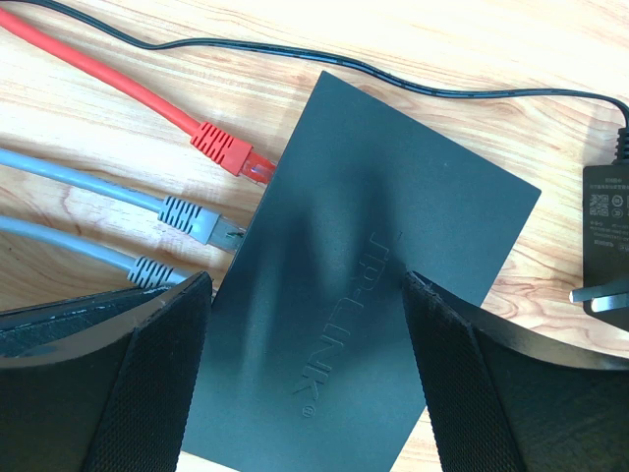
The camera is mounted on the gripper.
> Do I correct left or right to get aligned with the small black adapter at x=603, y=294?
Right.
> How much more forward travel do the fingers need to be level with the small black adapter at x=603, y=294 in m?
0.009 m.
